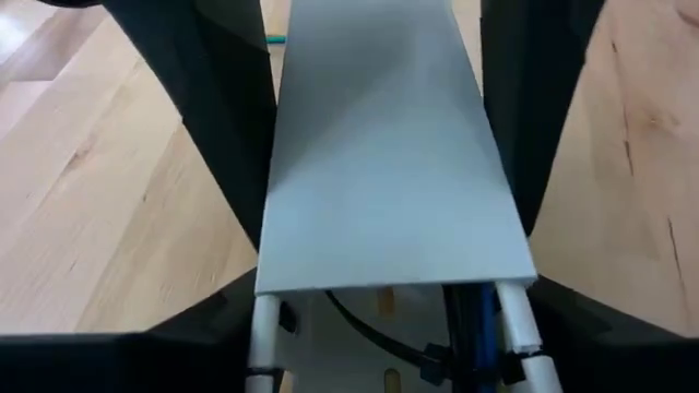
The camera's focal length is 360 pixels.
> Which horizontal side of the uncovered stretch at (470, 326) does the robot's hand occupy in the photo?
left
> To get the flat white cover at (381, 164) onto the uncovered stretch at (470, 326), is the required image direction down or up?
down
